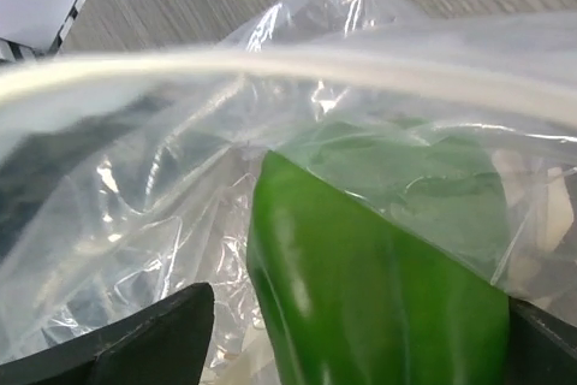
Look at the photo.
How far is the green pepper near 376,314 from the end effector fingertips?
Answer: I'd put it at 3.9 centimetres.
